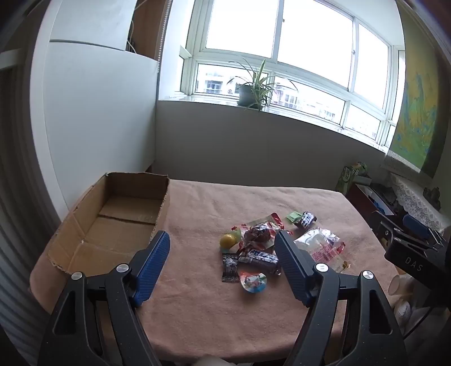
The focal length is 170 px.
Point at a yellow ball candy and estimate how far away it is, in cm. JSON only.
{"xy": [227, 240], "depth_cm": 28.8}
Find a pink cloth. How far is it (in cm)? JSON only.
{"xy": [194, 315], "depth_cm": 18.5}
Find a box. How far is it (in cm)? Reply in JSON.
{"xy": [115, 220], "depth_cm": 29.9}
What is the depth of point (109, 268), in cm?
21.1
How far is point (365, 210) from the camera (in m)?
0.67
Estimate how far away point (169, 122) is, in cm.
76.5
